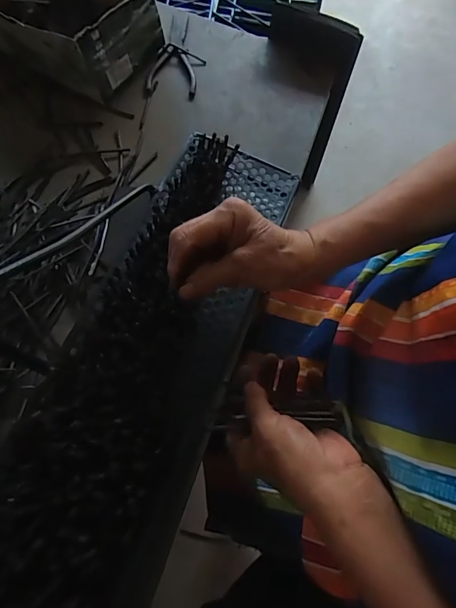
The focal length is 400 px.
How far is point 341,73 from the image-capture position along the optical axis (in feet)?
2.002

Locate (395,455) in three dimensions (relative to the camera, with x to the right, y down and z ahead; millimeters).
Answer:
(120, 106, 297)

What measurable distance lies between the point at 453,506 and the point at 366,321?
0.532 ft

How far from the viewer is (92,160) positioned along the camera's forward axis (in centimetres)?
55.6

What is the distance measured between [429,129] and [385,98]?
0.198 m

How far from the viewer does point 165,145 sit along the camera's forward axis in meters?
0.570

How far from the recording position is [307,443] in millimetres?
305

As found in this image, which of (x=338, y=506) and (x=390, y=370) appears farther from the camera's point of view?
(x=390, y=370)

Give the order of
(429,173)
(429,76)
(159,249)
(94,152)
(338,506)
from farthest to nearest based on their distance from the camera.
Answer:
1. (429,76)
2. (94,152)
3. (159,249)
4. (429,173)
5. (338,506)

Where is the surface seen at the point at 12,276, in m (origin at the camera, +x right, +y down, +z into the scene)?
(-0.251, -0.035, 0.470)

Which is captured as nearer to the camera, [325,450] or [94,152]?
[325,450]

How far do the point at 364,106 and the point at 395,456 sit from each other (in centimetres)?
139.5

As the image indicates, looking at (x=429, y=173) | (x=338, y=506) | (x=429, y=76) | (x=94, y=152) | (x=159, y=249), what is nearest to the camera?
(x=338, y=506)

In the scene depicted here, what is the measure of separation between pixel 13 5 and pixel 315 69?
0.527 m

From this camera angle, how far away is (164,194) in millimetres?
438

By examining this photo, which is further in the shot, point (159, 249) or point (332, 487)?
point (159, 249)

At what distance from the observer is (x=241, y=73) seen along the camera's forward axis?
0.633 meters

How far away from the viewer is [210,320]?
399 millimetres

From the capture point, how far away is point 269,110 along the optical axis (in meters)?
0.600

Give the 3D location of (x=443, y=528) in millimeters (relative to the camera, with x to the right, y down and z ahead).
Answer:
(127, 129, 247)

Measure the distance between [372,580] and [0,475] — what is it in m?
0.339

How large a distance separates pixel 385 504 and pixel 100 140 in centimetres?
55.4

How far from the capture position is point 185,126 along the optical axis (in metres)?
0.590
